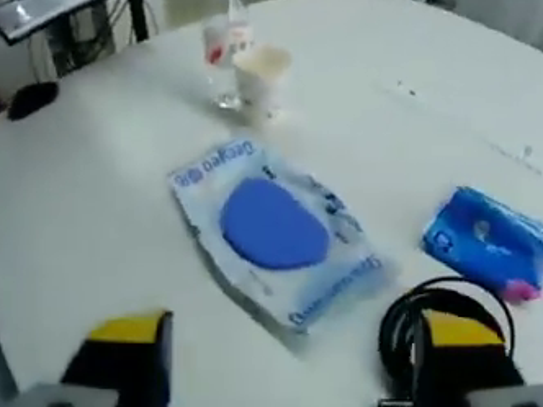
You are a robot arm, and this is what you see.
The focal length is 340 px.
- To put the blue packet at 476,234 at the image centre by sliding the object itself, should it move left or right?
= left
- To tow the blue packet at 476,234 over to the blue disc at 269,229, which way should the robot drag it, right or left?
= left
